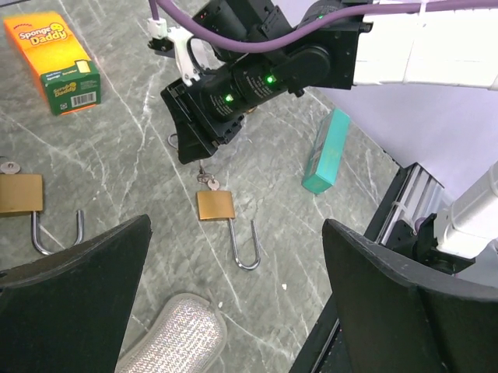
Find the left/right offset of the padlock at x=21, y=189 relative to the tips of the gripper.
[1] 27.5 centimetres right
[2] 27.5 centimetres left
2
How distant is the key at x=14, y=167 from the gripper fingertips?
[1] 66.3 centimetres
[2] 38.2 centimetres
2
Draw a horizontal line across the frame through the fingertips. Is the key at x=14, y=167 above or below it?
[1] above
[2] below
1
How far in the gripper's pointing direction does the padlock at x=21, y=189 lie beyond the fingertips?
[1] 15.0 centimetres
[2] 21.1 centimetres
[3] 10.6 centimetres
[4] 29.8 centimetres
1
